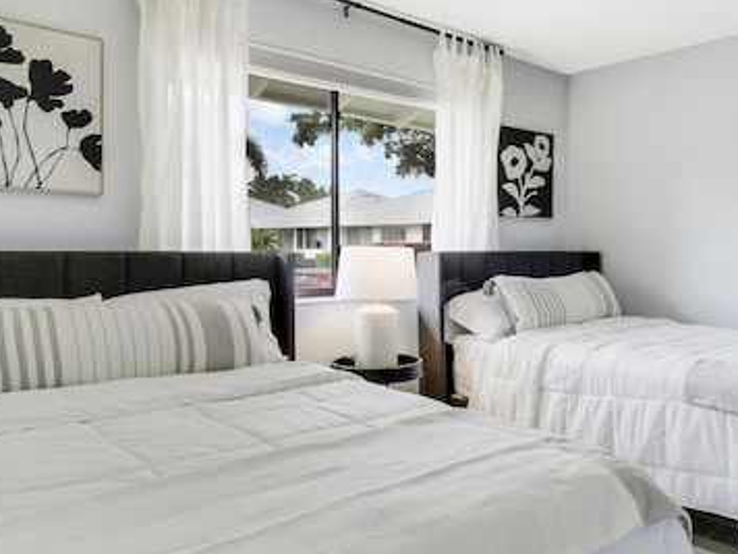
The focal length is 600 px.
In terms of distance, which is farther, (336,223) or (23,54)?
(336,223)

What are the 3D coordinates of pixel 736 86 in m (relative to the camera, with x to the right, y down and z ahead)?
(2.24, -1.17, 3.29)

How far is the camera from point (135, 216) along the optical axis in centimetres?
275

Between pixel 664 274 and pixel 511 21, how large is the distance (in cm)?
192

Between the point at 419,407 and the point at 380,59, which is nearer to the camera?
the point at 419,407

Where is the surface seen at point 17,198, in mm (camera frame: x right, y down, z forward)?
(-1275, -307, 2535)

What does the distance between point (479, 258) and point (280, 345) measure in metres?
1.38

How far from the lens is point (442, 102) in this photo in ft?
11.9

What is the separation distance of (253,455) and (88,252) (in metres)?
1.43

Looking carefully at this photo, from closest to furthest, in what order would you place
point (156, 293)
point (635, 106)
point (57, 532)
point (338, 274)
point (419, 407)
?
point (57, 532), point (419, 407), point (156, 293), point (338, 274), point (635, 106)

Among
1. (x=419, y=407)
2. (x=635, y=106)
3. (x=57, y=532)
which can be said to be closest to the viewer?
(x=57, y=532)

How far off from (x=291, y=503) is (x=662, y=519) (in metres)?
0.79

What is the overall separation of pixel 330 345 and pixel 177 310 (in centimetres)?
114

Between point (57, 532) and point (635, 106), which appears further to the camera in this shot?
point (635, 106)

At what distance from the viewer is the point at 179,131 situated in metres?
2.74

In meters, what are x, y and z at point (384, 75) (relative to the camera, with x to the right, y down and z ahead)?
(0.10, -1.16, 3.45)

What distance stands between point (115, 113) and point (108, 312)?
3.11ft

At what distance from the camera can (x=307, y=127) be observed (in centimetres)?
337

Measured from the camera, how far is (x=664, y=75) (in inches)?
145

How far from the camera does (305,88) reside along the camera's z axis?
3.31 meters

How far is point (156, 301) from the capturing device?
90.6 inches

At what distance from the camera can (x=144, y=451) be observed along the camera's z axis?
58.5 inches

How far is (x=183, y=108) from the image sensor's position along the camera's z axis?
8.99 feet
